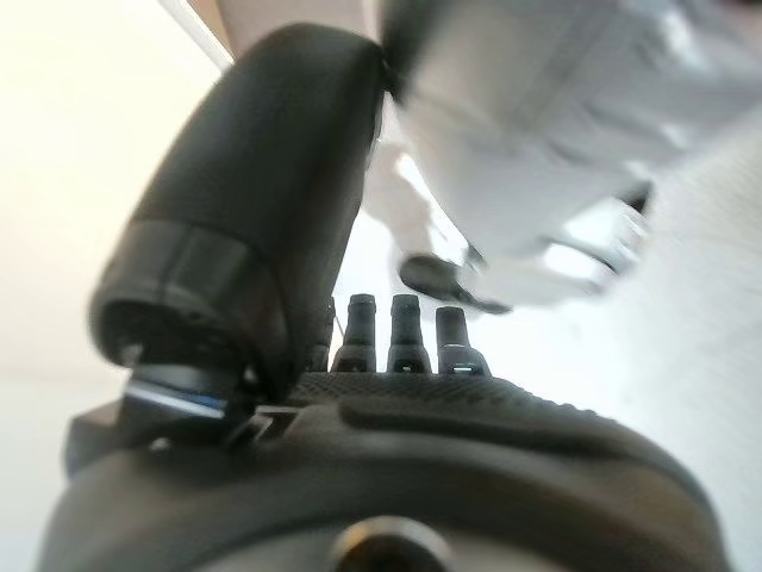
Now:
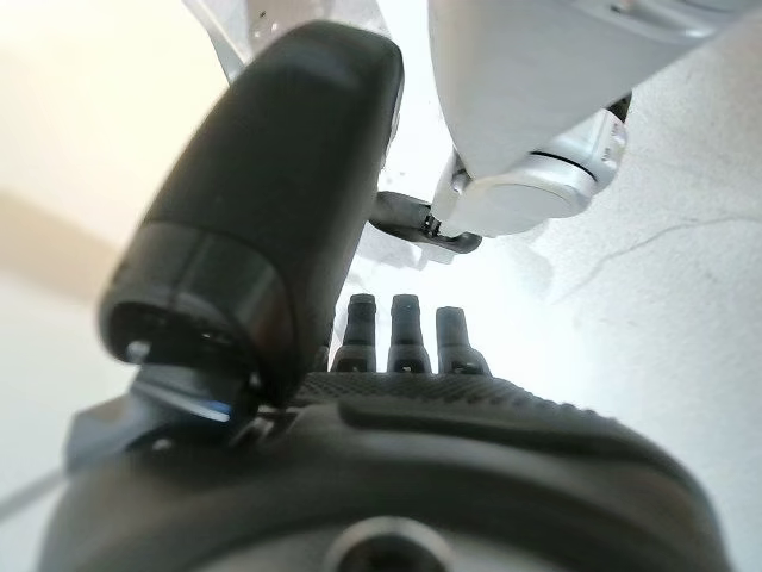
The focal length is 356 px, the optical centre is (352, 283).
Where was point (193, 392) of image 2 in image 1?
on the gripper
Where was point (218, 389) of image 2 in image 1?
on the gripper
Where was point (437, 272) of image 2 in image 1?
hidden
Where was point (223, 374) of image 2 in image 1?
on the gripper
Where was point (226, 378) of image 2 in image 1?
on the gripper
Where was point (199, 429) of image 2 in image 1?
on the gripper
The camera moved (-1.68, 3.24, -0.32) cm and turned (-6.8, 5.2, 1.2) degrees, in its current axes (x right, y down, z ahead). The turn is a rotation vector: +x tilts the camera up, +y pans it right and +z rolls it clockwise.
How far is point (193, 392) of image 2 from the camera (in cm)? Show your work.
Match in image 1: it moves with the camera, so can't triangulate
Estimated depth ≈ 5.6 cm
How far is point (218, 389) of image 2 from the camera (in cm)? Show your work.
Match in image 1: it moves with the camera, so can't triangulate
Estimated depth ≈ 5.6 cm
